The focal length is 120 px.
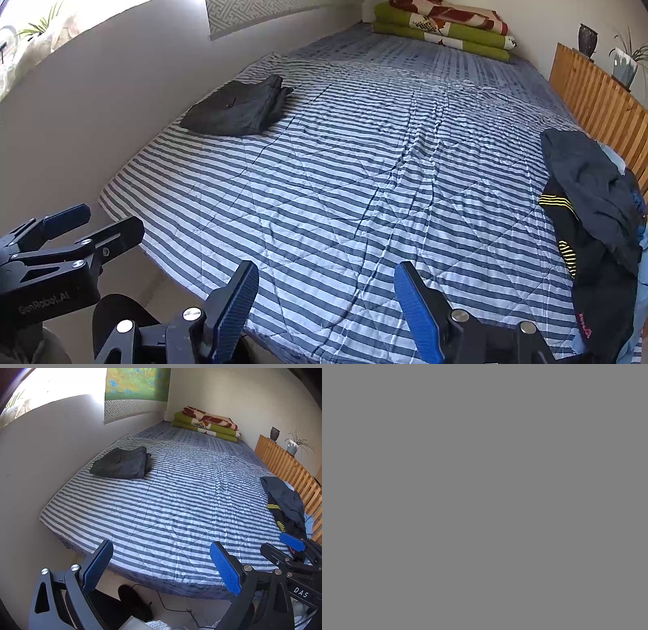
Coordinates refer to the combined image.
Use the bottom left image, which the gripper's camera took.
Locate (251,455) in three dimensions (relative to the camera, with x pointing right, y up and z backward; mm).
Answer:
(1054, 585, -1076)

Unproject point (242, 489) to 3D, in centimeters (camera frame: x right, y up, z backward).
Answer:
(45.2, 9.3, -58.7)

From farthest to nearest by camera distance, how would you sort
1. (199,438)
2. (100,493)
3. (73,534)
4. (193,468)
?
(199,438) → (193,468) → (100,493) → (73,534)

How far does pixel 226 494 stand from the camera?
1.794 ft

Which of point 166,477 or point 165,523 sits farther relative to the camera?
point 166,477

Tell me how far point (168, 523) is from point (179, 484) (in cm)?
22.5

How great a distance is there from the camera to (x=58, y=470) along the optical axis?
463 millimetres

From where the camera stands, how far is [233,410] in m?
1.255

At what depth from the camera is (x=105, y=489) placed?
527mm

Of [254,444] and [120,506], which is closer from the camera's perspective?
[120,506]

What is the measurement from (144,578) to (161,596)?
0.656 metres

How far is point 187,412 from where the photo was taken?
133.5 cm

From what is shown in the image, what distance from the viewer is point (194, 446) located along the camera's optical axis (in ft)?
3.250

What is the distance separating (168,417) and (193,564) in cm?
221.4

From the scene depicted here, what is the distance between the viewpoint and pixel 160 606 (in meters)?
0.712

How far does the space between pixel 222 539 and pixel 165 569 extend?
22.0cm

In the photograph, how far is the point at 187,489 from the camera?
0.551 meters
